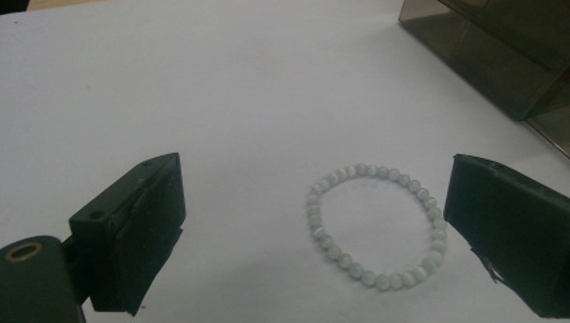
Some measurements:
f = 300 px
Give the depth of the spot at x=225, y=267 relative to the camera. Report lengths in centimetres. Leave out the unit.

12.7

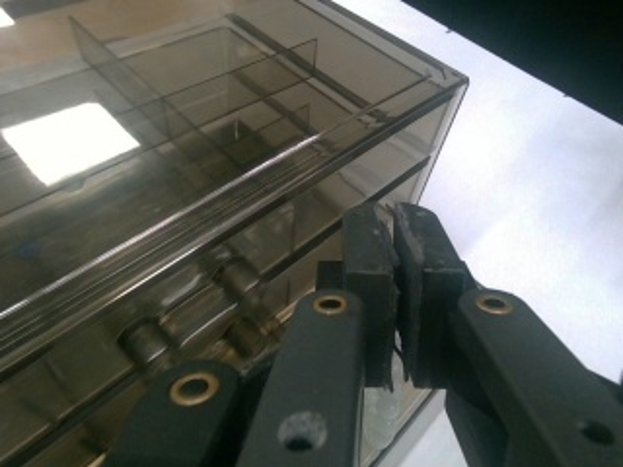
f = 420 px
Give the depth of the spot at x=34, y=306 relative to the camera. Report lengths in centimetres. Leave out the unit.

8.1

